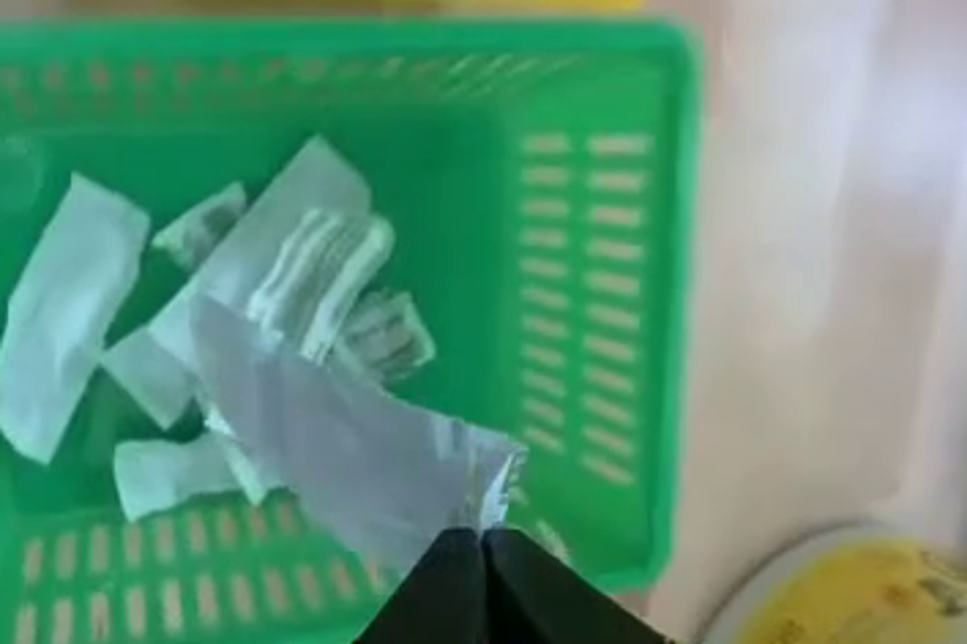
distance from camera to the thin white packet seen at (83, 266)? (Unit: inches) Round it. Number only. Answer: 7
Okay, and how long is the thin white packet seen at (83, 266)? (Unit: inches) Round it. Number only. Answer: 2
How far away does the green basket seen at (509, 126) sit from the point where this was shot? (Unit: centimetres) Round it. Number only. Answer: 21
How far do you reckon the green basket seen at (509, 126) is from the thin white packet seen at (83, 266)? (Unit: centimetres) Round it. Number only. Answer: 10
